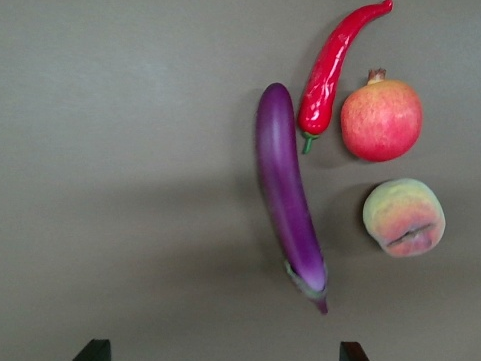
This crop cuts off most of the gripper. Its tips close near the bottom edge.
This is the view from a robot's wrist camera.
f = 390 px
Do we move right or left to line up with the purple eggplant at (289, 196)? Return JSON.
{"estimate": "right"}
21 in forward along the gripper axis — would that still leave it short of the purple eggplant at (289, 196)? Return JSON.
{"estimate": false}
